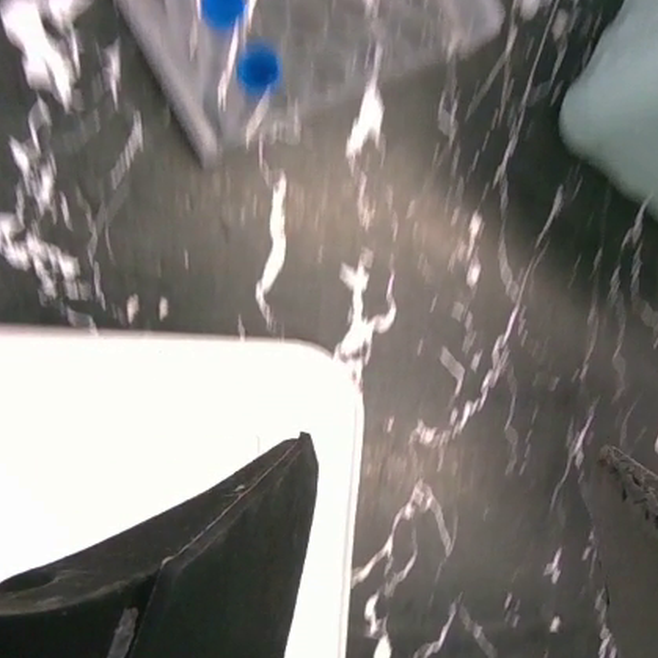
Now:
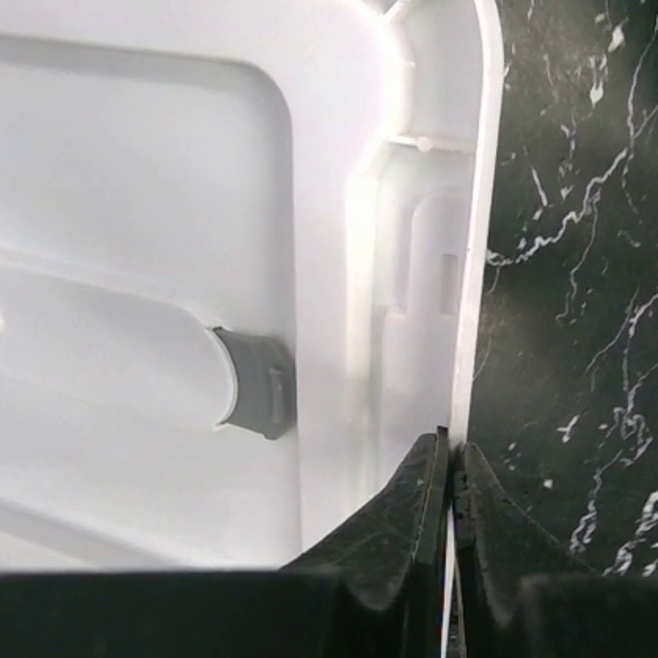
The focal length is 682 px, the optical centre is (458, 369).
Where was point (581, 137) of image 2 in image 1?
[475, 310]
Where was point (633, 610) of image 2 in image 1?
on the gripper
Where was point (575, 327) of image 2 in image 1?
[527, 471]
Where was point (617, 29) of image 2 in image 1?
[474, 216]
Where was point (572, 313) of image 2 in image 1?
[520, 459]
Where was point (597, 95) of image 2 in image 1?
[474, 275]
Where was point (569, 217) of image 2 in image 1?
[488, 378]
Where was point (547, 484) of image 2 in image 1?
[554, 624]
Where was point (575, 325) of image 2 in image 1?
[527, 469]
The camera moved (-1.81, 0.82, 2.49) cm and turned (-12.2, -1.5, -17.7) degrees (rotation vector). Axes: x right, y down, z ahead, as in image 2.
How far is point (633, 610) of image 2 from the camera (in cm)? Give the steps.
Match in image 1: it moves with the camera, so can't triangulate
Depth by eye ~ 3.3 cm
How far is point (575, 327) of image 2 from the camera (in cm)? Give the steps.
Match in image 1: (527, 471)
Lens distortion: small
Without the rotation = (527, 471) rotated by (12.2, 1.5, 17.7) degrees = (532, 346)
Parallax in x = 532 - 575 = -43 px
Pixels from centre = 532 - 458 = 74 px
Depth = (focal length * move right - pixels from centre * move ahead) / parallax = (682 * (-1.81) - 74 * 2.49) / (-43) = (-1234.42 - 184.26) / (-43) = -1418.68 / (-43) = 33.0 cm
